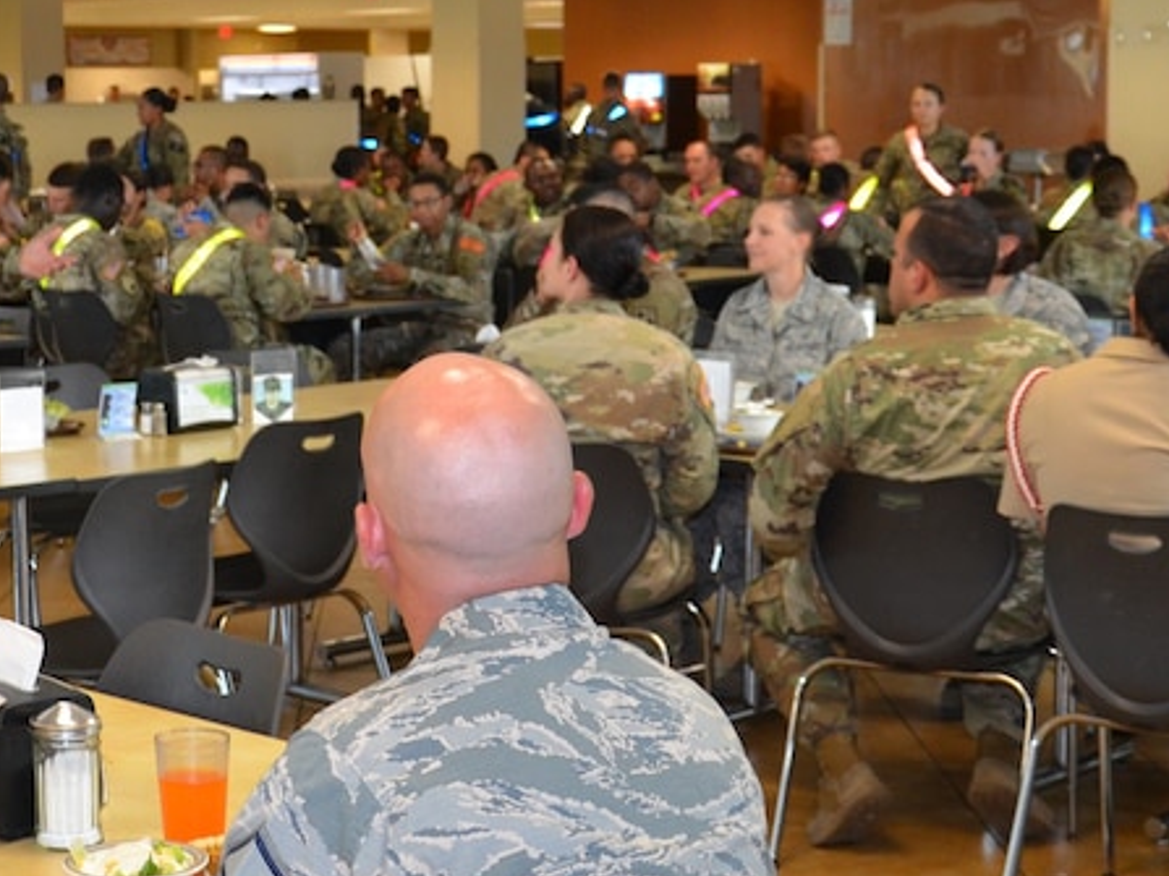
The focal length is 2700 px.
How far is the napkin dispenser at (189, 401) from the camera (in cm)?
585.2
